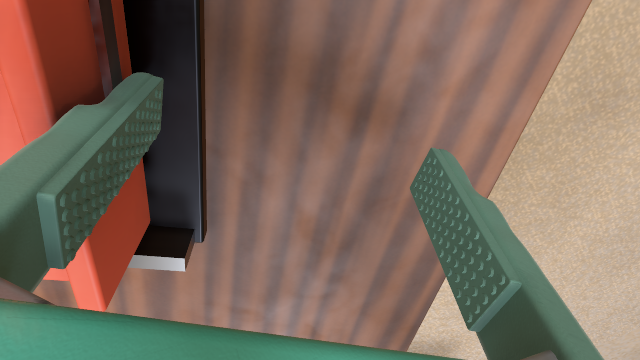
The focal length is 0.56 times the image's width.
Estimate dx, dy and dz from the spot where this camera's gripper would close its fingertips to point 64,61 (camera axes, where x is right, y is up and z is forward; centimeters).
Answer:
(-6.0, 1.5, -4.8)

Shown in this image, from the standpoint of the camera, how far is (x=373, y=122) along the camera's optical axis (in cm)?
19.2

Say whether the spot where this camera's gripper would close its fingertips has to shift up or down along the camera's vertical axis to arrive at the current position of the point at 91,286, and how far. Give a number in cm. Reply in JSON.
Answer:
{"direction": "down", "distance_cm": 5.4}

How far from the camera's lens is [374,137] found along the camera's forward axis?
19.7 centimetres

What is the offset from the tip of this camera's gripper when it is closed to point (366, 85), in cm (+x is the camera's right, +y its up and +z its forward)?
(3.1, 3.1, 3.5)

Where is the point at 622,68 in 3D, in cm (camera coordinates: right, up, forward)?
(83.0, 30.6, 100.2)

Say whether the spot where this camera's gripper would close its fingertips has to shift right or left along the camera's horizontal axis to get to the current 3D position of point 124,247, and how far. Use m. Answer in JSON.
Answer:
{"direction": "left", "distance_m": 0.074}

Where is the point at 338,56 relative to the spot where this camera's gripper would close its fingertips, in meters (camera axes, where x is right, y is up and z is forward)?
(0.017, 0.042, 0.027)

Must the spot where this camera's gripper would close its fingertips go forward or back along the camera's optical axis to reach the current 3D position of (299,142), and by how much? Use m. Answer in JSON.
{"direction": "forward", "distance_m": 0.052}

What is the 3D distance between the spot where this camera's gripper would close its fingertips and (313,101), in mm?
45

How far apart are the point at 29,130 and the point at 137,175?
0.06 m

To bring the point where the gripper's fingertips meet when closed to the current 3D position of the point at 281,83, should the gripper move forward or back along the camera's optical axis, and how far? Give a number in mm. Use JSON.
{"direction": "forward", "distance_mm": 33}

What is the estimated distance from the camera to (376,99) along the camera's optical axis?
0.18 m

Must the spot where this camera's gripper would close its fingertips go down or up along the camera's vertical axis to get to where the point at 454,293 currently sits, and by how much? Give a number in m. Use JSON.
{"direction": "down", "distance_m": 0.051}

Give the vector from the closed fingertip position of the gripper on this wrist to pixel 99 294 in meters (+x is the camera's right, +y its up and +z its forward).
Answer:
(-0.074, -0.058, -0.010)

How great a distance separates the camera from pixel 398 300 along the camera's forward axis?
279 mm

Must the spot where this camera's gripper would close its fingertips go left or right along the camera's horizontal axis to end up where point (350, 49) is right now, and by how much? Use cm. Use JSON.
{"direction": "right", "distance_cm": 2.2}

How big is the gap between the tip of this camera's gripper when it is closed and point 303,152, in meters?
0.06

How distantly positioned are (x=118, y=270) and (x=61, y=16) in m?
0.10

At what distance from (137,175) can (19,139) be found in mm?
53
